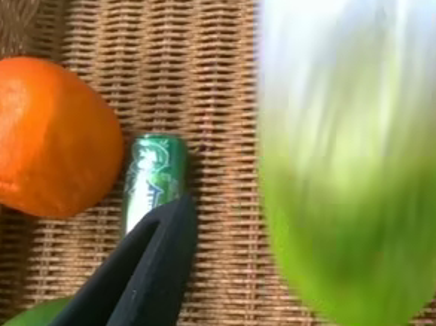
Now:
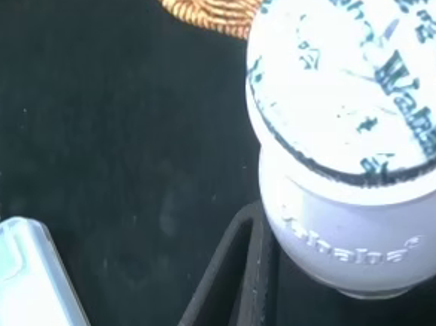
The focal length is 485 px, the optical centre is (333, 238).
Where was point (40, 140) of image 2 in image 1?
out of view
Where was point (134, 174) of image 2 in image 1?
out of view
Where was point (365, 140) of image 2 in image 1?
out of view
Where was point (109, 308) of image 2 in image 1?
out of view
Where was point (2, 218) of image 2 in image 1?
out of view
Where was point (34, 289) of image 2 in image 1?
out of view
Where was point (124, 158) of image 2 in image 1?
out of view
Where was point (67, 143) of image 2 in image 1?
out of view
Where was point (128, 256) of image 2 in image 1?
out of view
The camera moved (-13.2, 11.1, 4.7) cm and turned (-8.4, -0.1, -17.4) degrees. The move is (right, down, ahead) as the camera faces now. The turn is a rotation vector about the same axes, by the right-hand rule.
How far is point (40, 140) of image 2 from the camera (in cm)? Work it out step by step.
Same point in image 1: out of view, so can't triangulate
Estimated depth ≈ 20.6 cm
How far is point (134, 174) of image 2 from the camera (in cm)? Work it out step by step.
Same point in image 1: out of view, so can't triangulate
Estimated depth ≈ 20.3 cm
